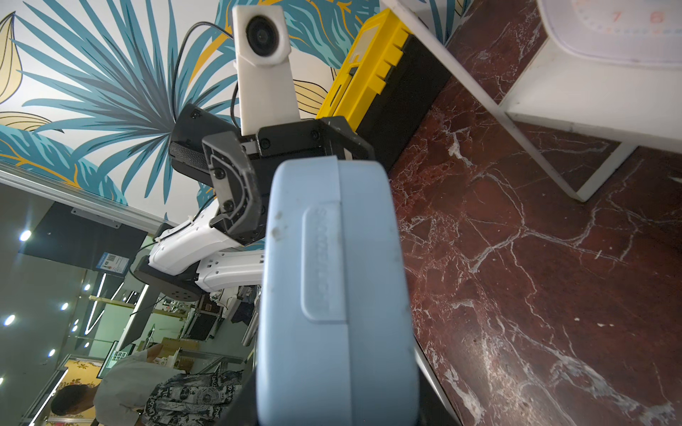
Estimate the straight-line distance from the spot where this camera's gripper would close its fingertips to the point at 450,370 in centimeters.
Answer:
28.5

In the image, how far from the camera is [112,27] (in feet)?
1.537

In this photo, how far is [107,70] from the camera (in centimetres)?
49.6

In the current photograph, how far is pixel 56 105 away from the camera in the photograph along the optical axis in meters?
0.503

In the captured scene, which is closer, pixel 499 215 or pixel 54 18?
pixel 499 215

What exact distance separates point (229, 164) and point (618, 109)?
21.8cm

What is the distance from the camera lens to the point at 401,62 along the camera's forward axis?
0.448 m

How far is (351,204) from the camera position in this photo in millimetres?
73

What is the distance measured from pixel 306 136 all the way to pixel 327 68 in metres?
0.482

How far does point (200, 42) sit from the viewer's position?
0.511m

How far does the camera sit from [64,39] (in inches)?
18.13

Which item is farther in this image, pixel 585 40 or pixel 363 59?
pixel 363 59

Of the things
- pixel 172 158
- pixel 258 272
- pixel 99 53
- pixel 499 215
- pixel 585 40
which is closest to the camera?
pixel 585 40

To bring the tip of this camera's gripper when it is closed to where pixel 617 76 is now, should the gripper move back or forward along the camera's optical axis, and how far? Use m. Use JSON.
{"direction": "forward", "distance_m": 0.036}

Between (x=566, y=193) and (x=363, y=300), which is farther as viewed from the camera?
(x=566, y=193)

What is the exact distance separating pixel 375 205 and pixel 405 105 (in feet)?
1.592

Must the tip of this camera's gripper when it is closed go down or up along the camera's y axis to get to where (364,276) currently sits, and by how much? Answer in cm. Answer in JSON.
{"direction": "up", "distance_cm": 3.4}

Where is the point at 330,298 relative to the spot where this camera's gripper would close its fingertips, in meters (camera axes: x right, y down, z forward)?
(-0.002, -0.029, -0.034)

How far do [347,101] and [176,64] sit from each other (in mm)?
384

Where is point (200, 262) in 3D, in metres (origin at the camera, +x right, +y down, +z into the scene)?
(-0.251, 0.092, 0.448)

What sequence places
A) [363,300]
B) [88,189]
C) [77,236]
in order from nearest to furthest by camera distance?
[363,300] < [88,189] < [77,236]

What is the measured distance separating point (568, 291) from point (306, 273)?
299 millimetres

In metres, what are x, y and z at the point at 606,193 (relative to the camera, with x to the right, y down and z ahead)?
(0.270, -0.015, 0.237)

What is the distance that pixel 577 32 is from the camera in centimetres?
13.6

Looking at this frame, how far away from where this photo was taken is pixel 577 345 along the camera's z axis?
0.714ft

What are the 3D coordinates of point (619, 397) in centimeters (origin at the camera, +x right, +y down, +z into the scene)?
(22.5, 13.8, 19.0)

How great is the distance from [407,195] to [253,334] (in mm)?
757
